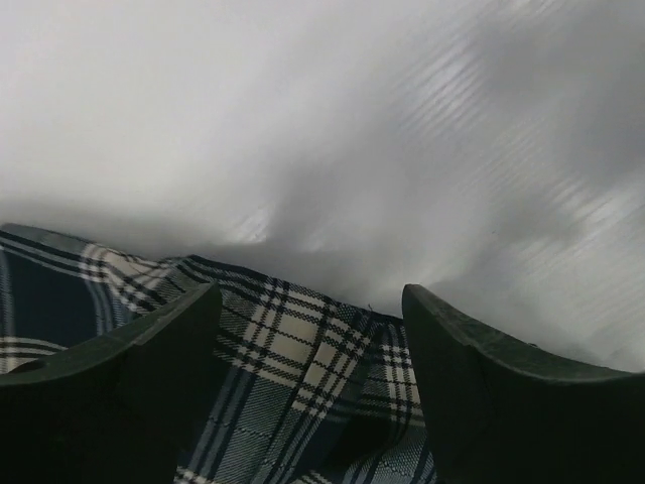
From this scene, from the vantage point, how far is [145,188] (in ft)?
0.636

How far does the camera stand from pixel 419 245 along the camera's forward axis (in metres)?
0.186

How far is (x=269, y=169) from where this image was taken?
7.27 inches

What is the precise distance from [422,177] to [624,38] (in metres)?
0.094

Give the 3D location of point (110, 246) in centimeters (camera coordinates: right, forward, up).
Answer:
(-11.2, 20.4, 0.1)

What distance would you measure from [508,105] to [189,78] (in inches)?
5.57

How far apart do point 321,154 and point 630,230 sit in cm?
14.3

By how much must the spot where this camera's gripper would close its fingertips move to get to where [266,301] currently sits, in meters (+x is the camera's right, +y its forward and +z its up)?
(-0.019, 0.016, -0.007)

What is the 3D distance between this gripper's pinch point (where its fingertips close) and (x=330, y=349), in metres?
0.028

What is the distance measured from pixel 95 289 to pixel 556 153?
210 millimetres

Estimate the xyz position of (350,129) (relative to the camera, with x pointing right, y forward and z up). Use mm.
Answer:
(11, 176, 53)

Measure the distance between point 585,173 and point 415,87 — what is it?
83 mm

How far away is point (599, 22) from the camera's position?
0.156m

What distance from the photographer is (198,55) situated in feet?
0.577

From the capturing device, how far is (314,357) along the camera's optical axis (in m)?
0.158

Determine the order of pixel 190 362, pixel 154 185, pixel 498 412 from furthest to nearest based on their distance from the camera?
pixel 154 185
pixel 190 362
pixel 498 412

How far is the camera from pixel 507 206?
0.583 feet

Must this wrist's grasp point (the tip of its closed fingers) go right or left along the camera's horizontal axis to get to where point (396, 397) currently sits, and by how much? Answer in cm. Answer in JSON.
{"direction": "right", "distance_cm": 3.9}

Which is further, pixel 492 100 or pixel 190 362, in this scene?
pixel 492 100

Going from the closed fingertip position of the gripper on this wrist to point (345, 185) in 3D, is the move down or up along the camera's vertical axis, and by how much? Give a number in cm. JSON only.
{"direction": "up", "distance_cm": 4.5}

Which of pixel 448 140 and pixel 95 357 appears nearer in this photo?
pixel 95 357

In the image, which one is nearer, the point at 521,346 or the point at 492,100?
the point at 521,346

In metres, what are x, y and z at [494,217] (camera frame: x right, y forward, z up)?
(0.077, 0.179, 0.014)

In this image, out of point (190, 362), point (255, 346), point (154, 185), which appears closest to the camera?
point (190, 362)

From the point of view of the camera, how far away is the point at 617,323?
0.186m

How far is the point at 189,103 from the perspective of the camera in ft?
0.595
